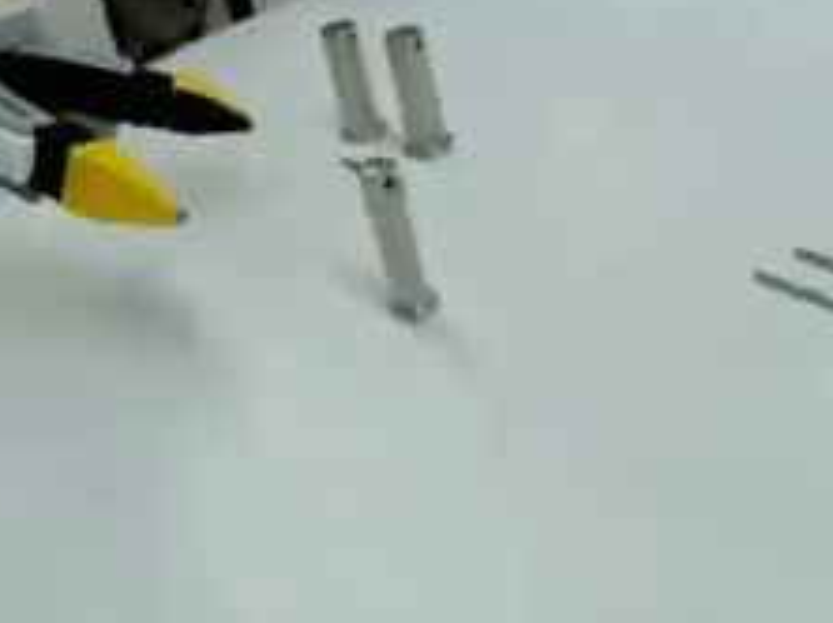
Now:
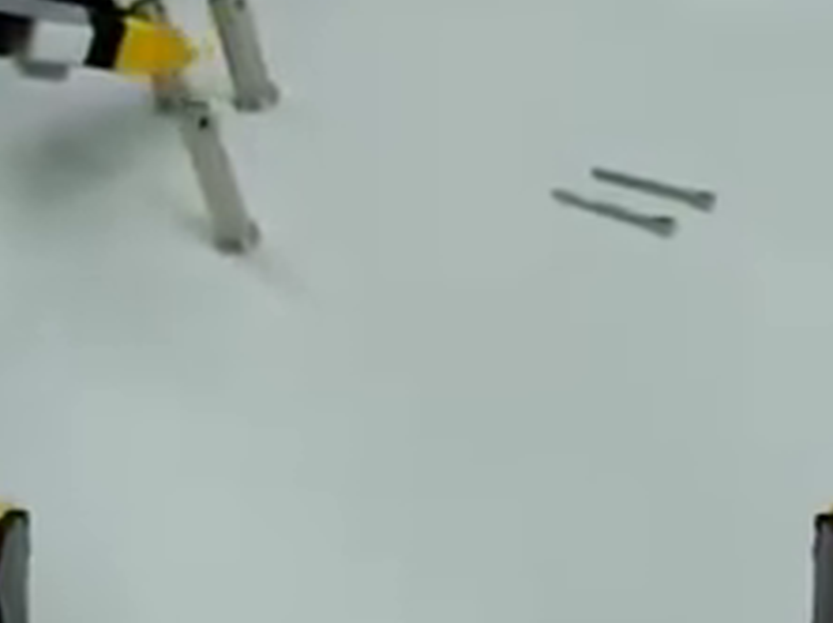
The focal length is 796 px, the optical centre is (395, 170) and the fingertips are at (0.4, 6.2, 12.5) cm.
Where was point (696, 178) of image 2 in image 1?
out of view
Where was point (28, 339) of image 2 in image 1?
[179, 398]
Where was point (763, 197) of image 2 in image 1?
out of view
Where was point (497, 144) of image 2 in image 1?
[682, 210]
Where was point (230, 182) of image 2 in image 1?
[410, 242]
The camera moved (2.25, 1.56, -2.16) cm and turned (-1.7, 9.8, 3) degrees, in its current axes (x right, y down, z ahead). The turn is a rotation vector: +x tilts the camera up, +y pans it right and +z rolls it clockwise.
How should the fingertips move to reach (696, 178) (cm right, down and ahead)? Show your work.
In image 1: out of view, so can't triangulate
Depth by eye ≈ 30.3 cm
Right of the camera ≈ 12.0 cm
Down from the camera ≈ 0.3 cm
From the fingertips = (right, down, depth) − fingertips = (12.0, 0.3, 30.3) − (0.4, 6.2, 12.5) = (11.6, -5.9, 17.8) cm
Between the fingers? no
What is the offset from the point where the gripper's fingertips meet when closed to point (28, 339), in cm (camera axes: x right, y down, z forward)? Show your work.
In image 1: (179, 398)
Lens distortion: significant, but it mostly cancels in the depth
Corrected for the turn = (179, 398) rotated by (1.7, -9.8, -3) degrees = (40, 401)
Disparity in y = 401 − 339 = 62 px
Pixels from centre = 401 − 170 = 231 px
Depth = (focal length × move down − pixels from centre × move ahead) / disparity = (796 × 1.56 − 231 × (-2.16)) / 62 = (1241.76 − (-498.96)) / 62 = 1740.72 / 62 = 28.1 cm
Right of the camera ≈ -14.3 cm
Down from the camera ≈ 6.6 cm
From the fingertips = (right, down, depth) − fingertips = (-14.3, 6.6, 28.1) − (0.4, 6.2, 12.5) = (-14.7, 0.4, 15.6) cm
Between the fingers? no
